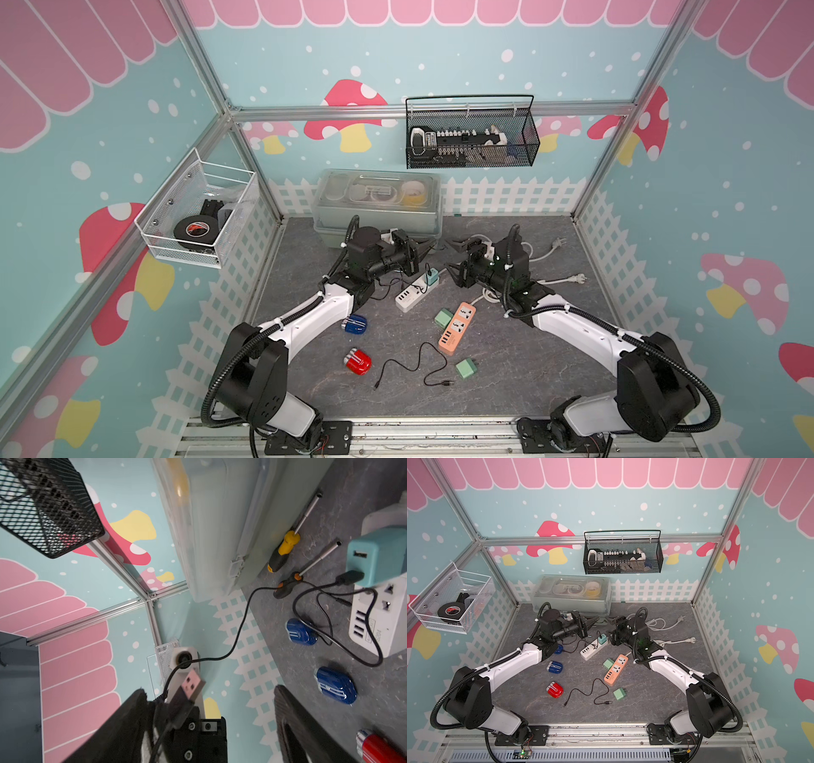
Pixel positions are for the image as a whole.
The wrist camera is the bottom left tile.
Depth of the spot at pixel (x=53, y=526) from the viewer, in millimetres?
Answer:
Approximately 222 millimetres.
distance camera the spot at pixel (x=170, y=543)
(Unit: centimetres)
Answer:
Roughly 58.0 centimetres.
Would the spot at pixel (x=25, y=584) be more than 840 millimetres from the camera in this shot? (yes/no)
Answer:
no
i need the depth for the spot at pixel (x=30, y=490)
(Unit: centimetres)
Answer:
Approximately 18.6 centimetres.
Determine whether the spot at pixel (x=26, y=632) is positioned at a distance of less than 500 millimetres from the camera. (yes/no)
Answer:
no
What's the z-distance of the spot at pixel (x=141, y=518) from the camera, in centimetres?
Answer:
It's roughly 46.3 centimetres from the lens.
